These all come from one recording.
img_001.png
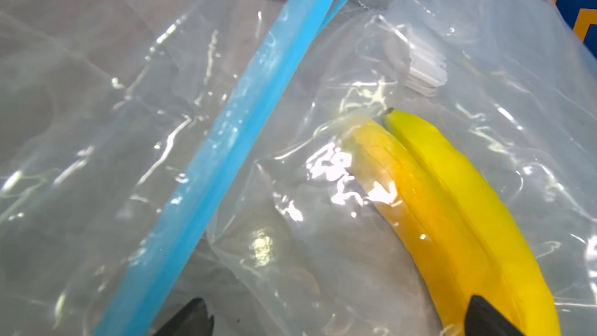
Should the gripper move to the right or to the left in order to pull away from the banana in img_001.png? left
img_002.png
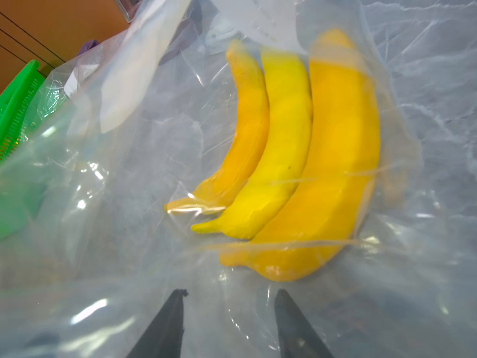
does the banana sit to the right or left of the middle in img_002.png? right
